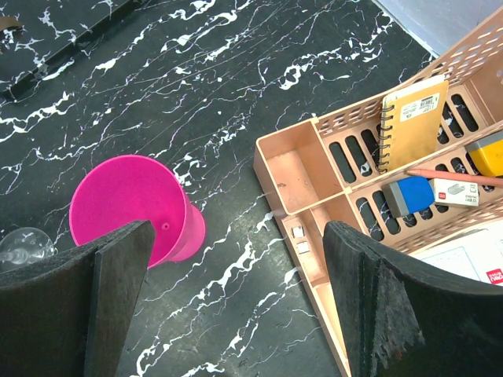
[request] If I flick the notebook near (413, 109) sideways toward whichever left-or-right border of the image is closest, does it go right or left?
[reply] right
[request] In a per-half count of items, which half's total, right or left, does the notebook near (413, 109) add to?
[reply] right
